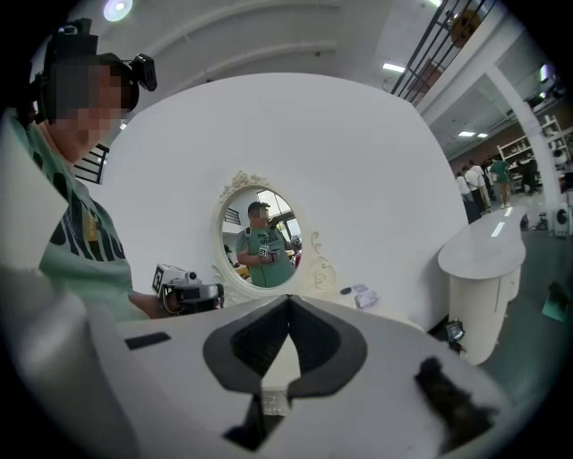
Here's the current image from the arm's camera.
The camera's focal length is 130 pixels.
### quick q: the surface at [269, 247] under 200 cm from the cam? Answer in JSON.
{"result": true}

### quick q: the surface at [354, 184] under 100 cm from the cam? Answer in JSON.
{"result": true}

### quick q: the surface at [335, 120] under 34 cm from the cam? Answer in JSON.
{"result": false}

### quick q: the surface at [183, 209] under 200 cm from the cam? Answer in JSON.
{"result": true}

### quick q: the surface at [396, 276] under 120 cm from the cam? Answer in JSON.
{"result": true}

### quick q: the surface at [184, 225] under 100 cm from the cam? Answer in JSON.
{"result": true}

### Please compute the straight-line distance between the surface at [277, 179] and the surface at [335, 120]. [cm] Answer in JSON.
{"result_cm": 59.5}

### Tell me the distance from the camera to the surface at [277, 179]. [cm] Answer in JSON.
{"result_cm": 71.2}

